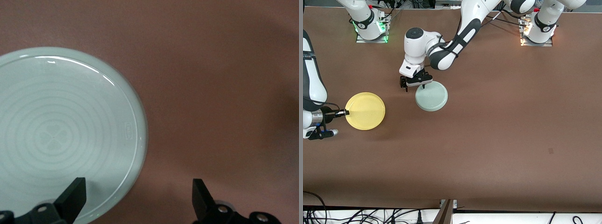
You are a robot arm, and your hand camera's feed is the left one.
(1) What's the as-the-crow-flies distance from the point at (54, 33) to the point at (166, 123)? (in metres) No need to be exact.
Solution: 0.15 metres.
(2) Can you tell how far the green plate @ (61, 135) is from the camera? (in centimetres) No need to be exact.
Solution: 18 centimetres.
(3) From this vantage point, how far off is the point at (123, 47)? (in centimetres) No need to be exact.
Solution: 20 centimetres.
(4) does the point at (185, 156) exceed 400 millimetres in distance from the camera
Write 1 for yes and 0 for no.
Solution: 0
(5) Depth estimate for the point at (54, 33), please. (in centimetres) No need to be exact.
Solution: 18 centimetres.
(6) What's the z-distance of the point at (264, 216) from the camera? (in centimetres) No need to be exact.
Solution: 9 centimetres.
